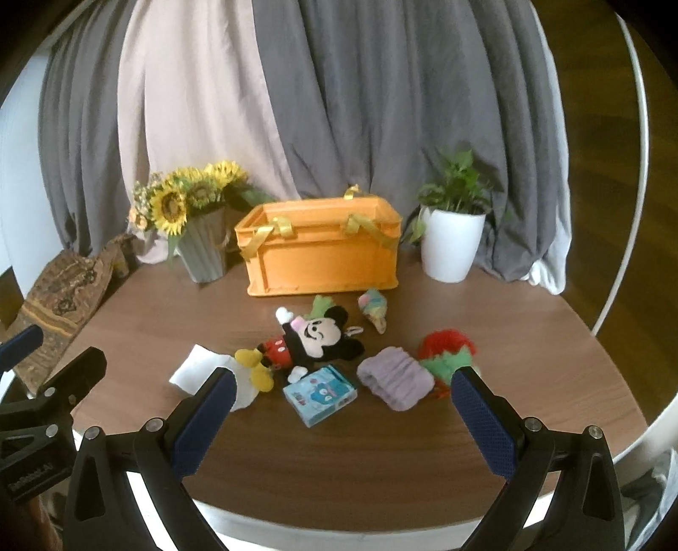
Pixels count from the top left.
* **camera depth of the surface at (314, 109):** 18.2 inches
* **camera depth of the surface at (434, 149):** 21.1 inches
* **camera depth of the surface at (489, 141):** 16.7 inches
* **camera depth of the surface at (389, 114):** 17.5 inches
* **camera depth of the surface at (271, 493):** 7.7 inches
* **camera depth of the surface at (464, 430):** 9.8 inches
